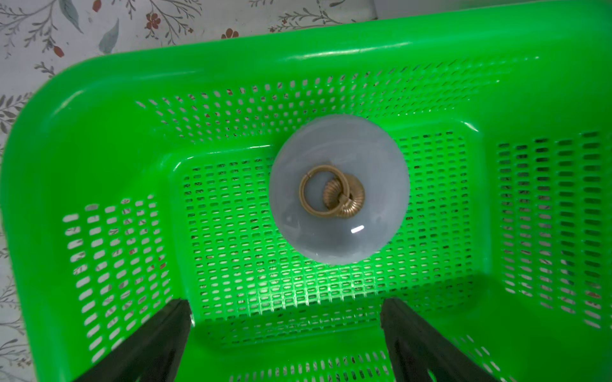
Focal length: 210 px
Looking through the camera, the green basket at column 145, row 142 is about 6.1 inches away.
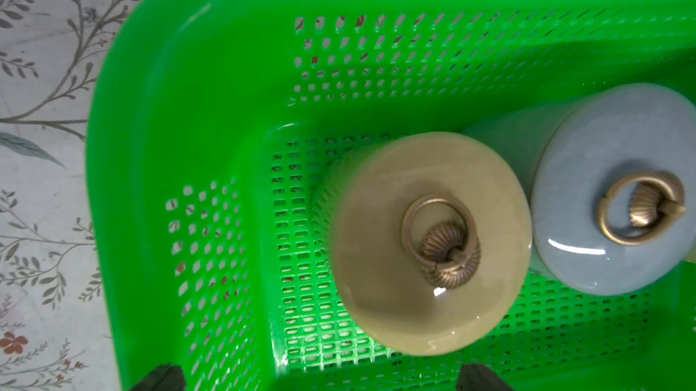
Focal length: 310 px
Looking through the camera, the green basket at column 302, row 49 is about 4.8 inches away.
